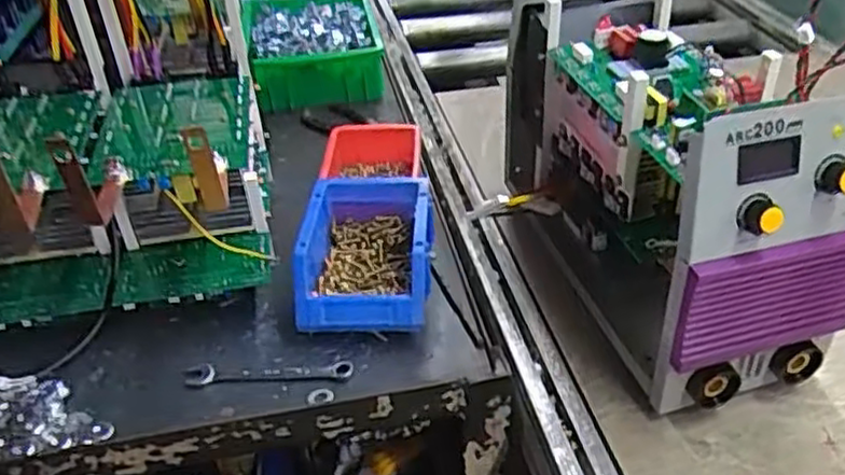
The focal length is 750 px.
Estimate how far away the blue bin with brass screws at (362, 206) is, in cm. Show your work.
Opposite edges: (363, 177), (363, 332)
Real size parallel to the image plane: about 13.7 cm
Apparent size = 332 - 177 = 155 px
Depth = focal length * real size / apparent size = 750 * 13.7 / 155 = 66.3 cm
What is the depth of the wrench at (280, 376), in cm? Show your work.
Opposite edges: (184, 377), (354, 370)
Real size parallel to the image plane: about 13.6 cm
Apparent size = sqrt((354 - 184)^2 + (377 - 370)^2) = 170 px
Depth = focal length * real size / apparent size = 750 * 13.6 / 170 = 60.0 cm
